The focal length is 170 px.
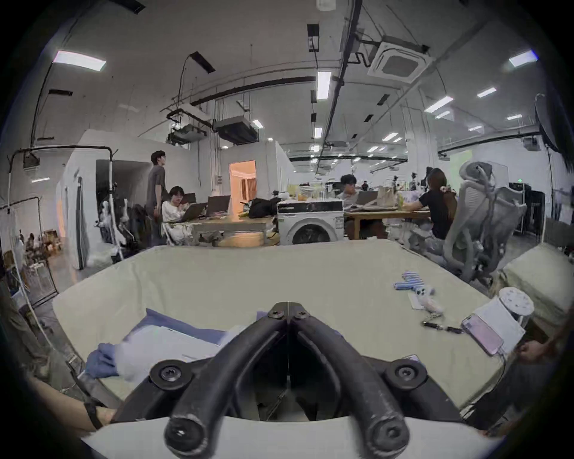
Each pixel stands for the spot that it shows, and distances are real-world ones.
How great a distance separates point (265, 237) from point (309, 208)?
485mm

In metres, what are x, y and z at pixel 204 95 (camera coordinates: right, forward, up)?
(-2.991, 4.420, 4.890)

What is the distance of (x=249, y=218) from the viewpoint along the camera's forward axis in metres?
1.450

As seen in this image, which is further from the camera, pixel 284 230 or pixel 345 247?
pixel 284 230

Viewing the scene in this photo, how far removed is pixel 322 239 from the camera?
153.2 centimetres

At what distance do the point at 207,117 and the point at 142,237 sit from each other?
390.0 cm

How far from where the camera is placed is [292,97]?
5.799 metres

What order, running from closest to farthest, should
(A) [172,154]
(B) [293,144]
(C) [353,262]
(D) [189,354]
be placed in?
1. (D) [189,354]
2. (C) [353,262]
3. (A) [172,154]
4. (B) [293,144]

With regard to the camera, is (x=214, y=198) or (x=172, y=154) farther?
(x=172, y=154)

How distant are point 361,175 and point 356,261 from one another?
27.623 feet

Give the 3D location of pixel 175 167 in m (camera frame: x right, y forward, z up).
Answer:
(-3.820, 4.779, 2.147)

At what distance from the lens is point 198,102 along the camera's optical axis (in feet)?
10.679

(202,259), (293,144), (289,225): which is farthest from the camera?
(293,144)

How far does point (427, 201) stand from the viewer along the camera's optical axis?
1.096m

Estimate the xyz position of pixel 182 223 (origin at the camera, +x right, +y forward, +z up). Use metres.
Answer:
(-0.931, 1.339, 0.051)

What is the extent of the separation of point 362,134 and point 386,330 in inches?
382.23

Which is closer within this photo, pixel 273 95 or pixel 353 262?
pixel 353 262

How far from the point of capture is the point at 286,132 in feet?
25.013

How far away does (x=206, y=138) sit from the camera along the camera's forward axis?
5474 mm

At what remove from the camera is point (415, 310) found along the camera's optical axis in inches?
14.87

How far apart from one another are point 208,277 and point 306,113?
8728 millimetres

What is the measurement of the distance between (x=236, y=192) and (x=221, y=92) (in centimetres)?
399.1

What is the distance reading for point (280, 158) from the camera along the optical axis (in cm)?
675.2
